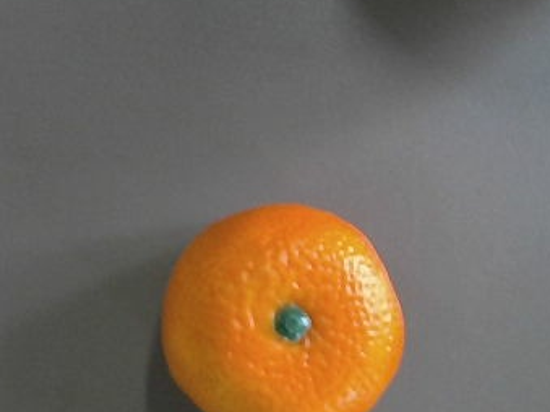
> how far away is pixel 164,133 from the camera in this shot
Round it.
Approx. 10 in
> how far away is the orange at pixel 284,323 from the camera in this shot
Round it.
Approx. 8 in
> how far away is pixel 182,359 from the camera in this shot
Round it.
Approx. 8 in
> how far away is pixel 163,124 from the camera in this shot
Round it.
Approx. 10 in
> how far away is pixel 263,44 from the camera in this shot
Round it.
Approx. 10 in
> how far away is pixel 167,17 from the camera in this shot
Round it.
Approx. 10 in
